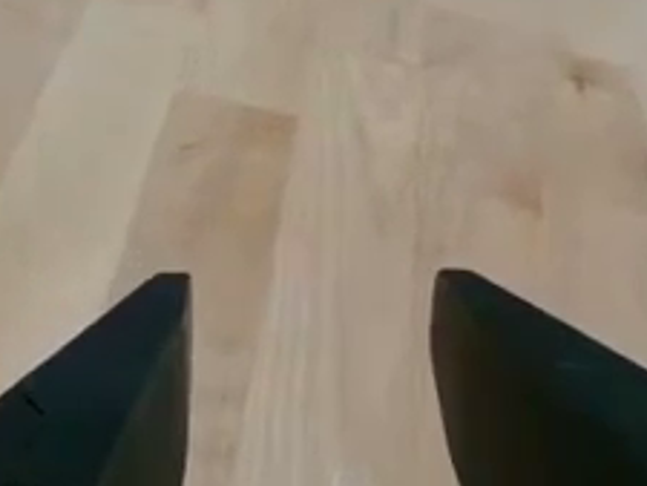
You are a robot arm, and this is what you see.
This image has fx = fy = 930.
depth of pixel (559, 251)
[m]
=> ~0.336 metres
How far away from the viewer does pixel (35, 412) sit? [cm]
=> ~7.0 centimetres
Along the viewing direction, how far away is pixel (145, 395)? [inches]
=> ~3.0 inches
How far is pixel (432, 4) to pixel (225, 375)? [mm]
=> ~217 millimetres
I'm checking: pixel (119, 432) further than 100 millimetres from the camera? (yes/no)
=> no
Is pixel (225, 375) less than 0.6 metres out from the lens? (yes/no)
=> yes
